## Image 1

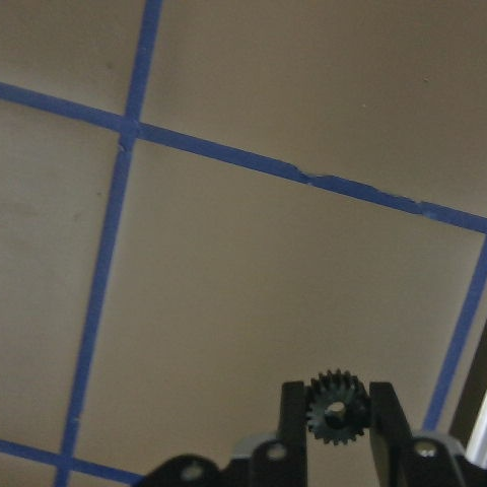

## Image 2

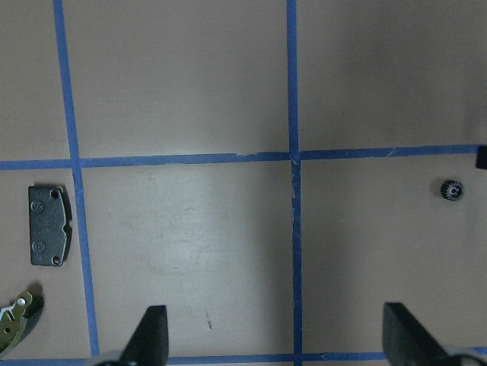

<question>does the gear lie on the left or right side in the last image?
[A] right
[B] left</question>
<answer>A</answer>
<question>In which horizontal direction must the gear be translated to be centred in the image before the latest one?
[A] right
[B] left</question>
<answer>B</answer>
